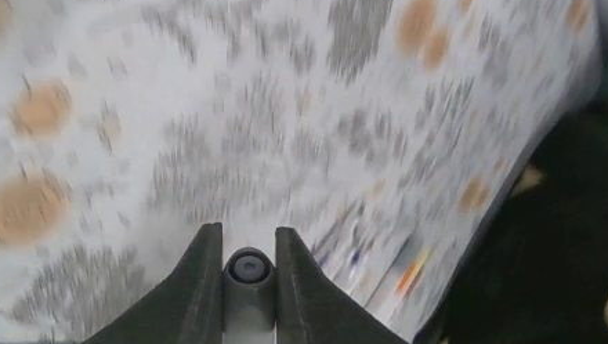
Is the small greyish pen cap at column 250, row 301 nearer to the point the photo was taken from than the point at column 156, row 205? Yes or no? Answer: Yes.
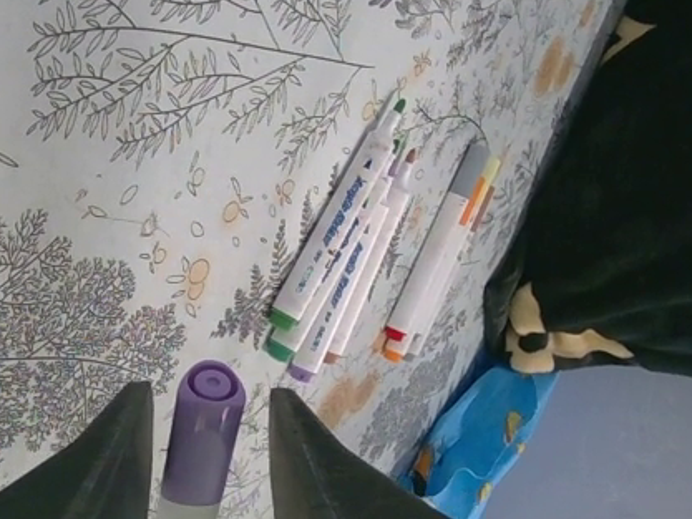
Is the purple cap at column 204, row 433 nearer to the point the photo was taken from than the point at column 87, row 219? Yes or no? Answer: Yes.
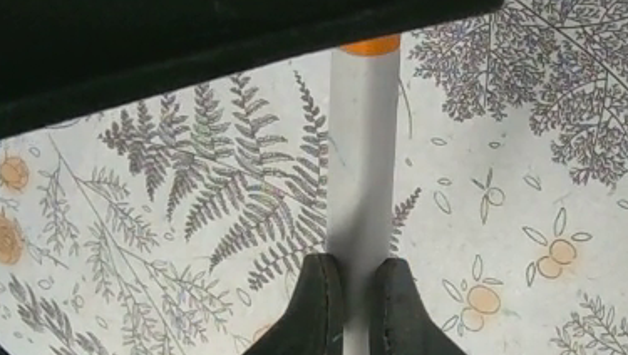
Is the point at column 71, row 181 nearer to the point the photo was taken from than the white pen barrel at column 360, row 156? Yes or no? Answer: No.
